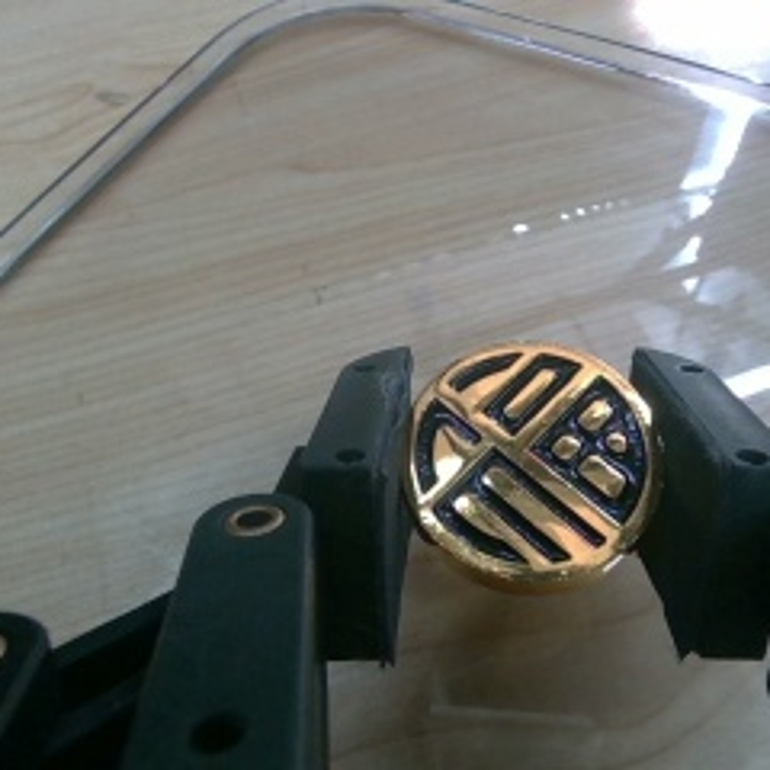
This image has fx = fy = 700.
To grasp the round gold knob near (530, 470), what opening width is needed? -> Best guess: 3 centimeters.
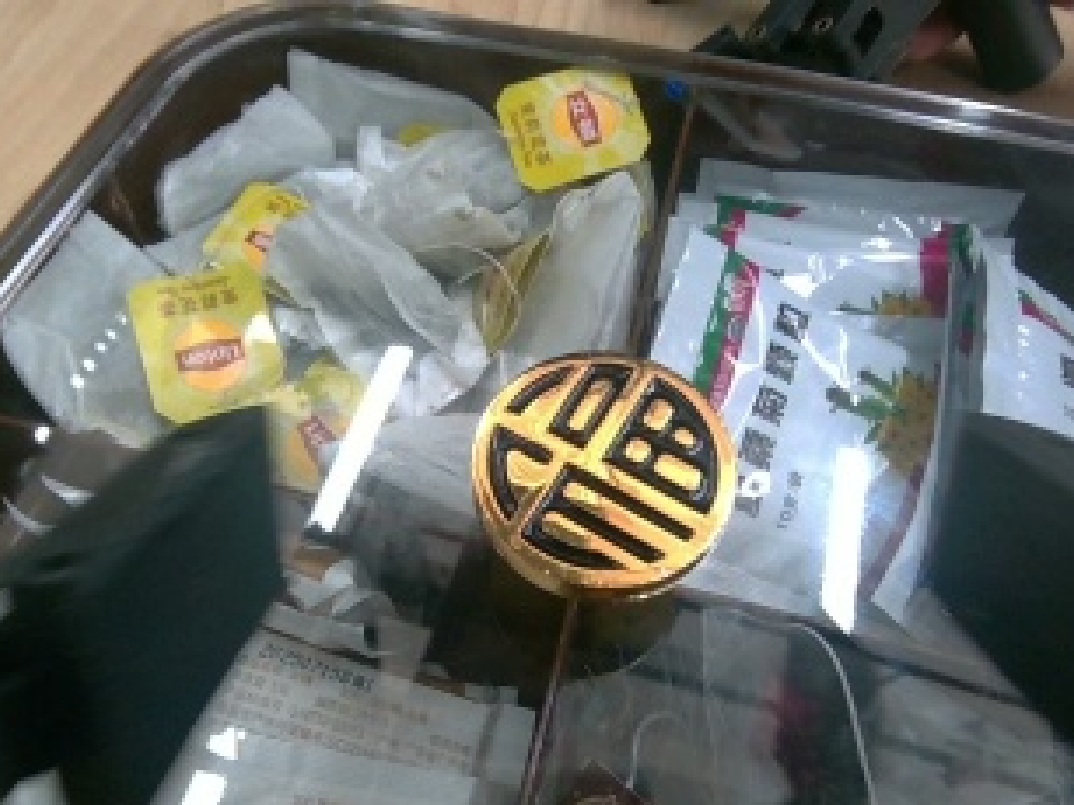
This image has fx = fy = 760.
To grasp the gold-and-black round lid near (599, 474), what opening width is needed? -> Best guess: 3 centimeters.
